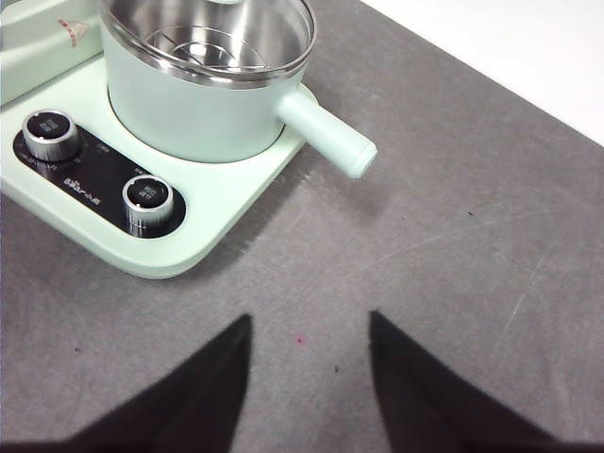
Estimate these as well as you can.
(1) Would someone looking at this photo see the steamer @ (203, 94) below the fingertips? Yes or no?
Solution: No.
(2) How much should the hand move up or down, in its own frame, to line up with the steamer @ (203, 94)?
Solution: Up: 5.0 centimetres.
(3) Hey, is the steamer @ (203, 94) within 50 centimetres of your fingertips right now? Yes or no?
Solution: Yes.
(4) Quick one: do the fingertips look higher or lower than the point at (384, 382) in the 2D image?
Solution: Higher.
